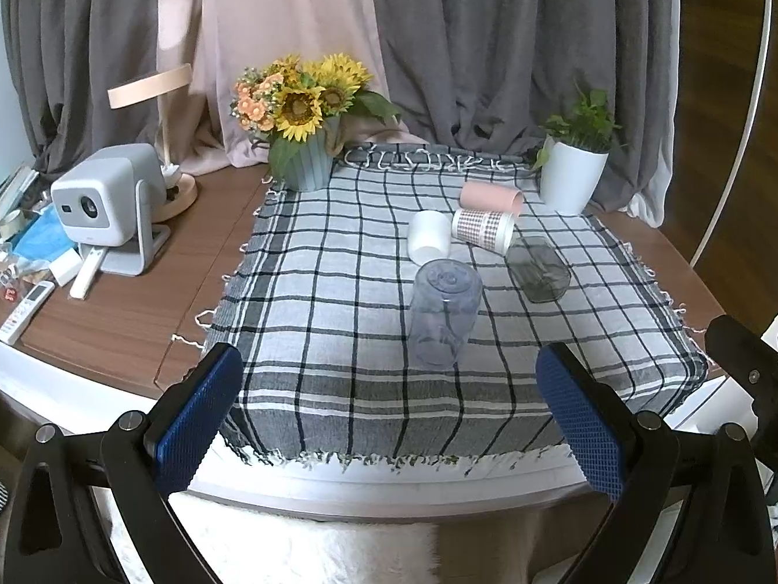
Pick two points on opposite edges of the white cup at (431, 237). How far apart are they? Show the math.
True size ~ 6.2 cm
Edges: (408, 236), (450, 239)
Apparent size = sqrt((450 - 408)**2 + (239 - 236)**2) = 42 px
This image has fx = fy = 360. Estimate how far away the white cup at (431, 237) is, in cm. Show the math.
Distance from the camera = focal length * true size / apparent size = 360 * 6.2 / 42 = 53.1 cm
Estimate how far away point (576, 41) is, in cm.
59.3
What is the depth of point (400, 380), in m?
0.373
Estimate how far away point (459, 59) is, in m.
0.673
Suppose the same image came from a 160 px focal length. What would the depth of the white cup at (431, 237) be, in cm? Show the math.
Distance from the camera = focal length * true size / apparent size = 160 * 6.2 / 42 = 23.6 cm
